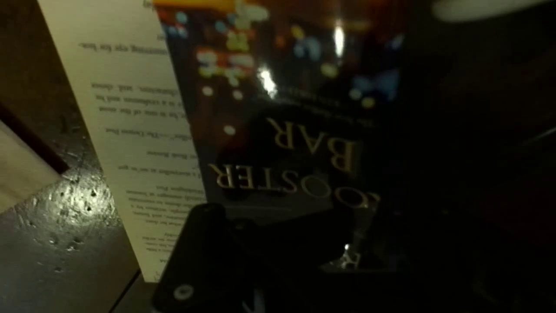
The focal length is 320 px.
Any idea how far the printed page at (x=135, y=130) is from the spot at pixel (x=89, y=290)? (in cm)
20.0 cm
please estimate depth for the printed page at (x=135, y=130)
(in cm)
16.8 cm
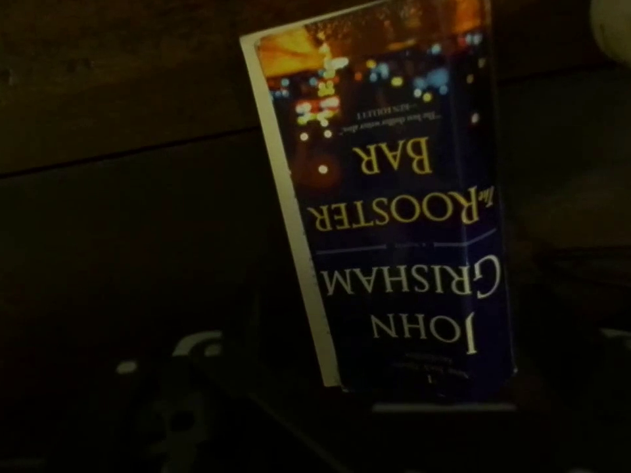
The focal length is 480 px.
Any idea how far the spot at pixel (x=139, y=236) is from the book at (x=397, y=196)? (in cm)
16.4 cm
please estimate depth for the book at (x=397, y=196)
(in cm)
22.7 cm
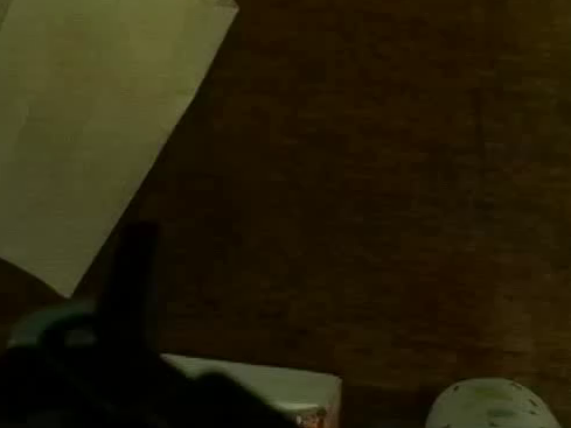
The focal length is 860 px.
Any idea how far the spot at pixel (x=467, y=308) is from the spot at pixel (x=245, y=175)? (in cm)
12.0 cm
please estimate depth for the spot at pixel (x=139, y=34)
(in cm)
38.2 cm
